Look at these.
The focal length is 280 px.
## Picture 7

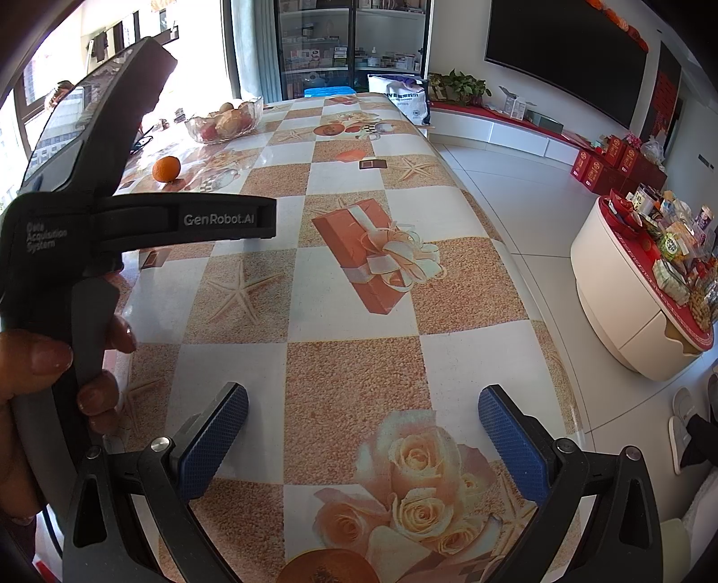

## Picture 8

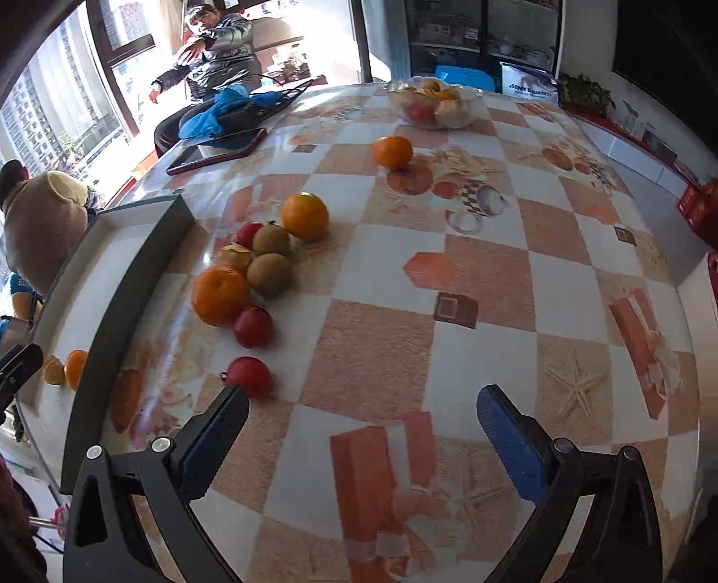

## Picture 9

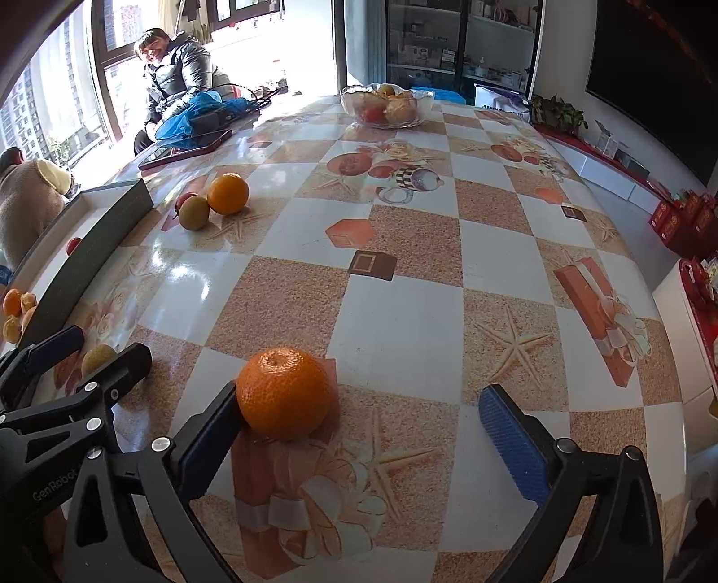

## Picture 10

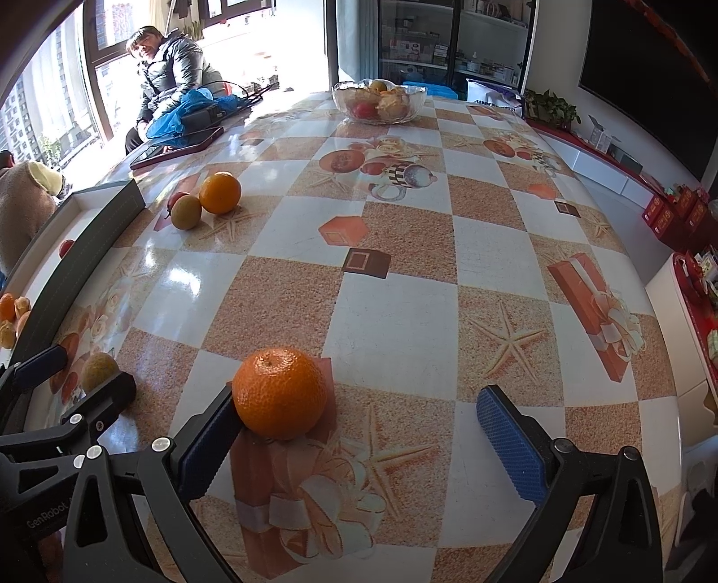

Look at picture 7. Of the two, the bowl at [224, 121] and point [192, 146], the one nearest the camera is the bowl at [224, 121].
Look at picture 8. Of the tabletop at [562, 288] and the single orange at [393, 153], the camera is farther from the single orange.
